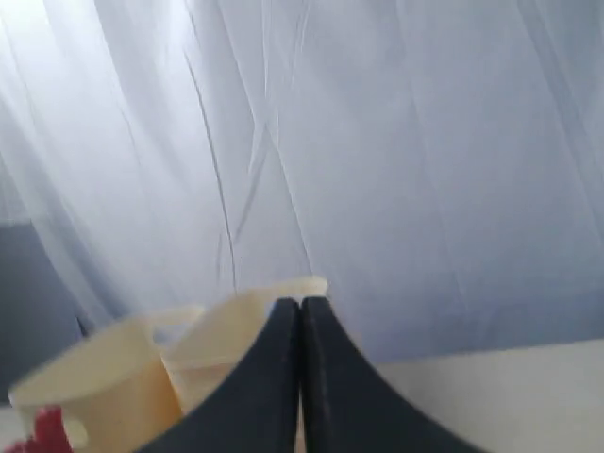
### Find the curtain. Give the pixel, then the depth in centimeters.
(424, 141), 75.5 cm

